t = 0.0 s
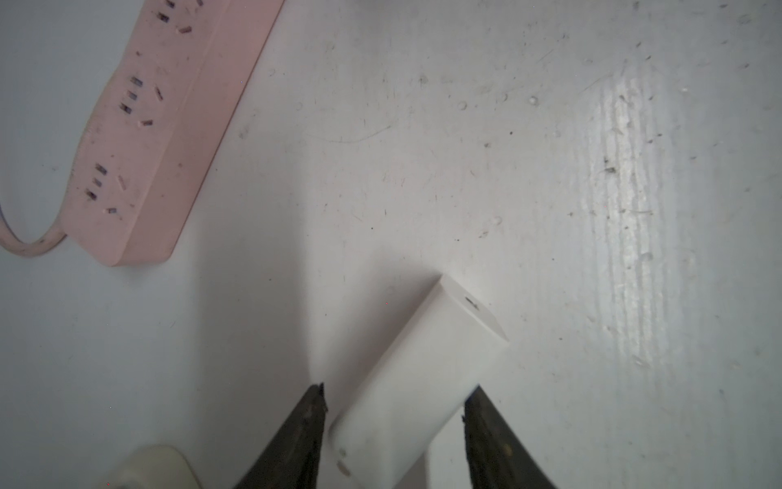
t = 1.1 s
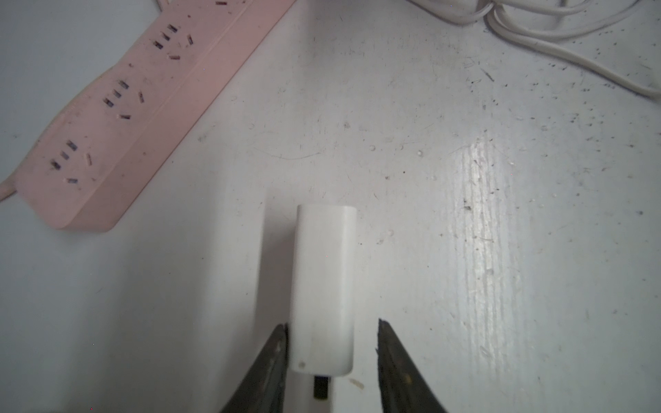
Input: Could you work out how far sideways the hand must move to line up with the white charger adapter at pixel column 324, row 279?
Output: left: 0.2 centimetres
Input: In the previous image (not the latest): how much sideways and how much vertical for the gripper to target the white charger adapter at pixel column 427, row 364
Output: right: 1.2 centimetres, up: 1.6 centimetres
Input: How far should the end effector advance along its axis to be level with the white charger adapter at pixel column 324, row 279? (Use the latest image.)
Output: ~0.7 centimetres
